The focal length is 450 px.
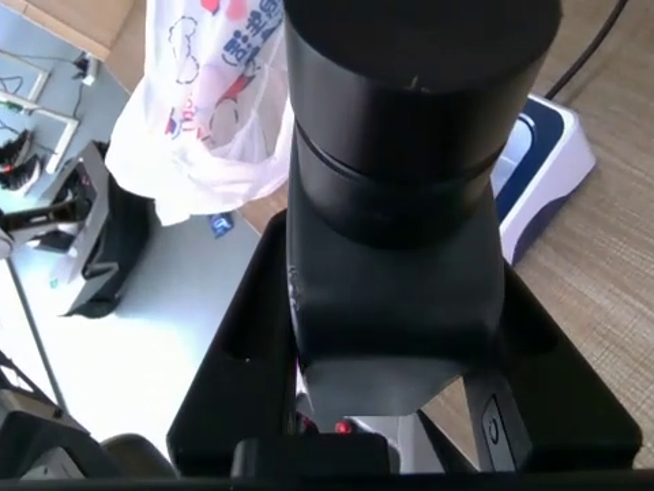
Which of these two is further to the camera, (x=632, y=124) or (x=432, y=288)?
(x=632, y=124)

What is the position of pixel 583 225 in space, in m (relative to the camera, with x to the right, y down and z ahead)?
(0.154, -0.012, 0.264)

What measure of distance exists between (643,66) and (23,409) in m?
0.684

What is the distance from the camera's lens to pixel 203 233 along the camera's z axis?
154.0 centimetres

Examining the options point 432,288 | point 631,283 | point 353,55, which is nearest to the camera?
point 353,55

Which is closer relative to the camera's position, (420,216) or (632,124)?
(420,216)

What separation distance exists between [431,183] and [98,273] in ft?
5.775

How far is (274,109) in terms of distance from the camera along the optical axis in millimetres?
431

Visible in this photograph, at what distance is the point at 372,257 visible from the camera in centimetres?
7.7

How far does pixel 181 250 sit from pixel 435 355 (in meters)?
1.607

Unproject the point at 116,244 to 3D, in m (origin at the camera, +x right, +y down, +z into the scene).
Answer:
(-0.758, -0.002, 1.603)

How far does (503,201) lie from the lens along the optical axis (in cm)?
23.4

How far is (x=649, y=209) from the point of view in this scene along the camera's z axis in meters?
0.248

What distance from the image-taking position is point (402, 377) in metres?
0.094

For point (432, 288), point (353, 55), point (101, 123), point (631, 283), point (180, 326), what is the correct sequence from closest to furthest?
1. point (353, 55)
2. point (432, 288)
3. point (631, 283)
4. point (180, 326)
5. point (101, 123)

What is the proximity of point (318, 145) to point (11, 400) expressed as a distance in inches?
25.27

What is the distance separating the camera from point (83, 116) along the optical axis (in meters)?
2.138

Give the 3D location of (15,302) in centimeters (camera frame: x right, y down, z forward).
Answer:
(-169.3, 30.8, 241.1)

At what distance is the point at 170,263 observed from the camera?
1.618 metres

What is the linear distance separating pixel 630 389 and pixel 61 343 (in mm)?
2287

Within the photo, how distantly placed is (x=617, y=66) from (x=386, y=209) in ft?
0.947

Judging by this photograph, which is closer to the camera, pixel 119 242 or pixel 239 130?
pixel 239 130

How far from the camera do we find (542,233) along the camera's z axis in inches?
10.86
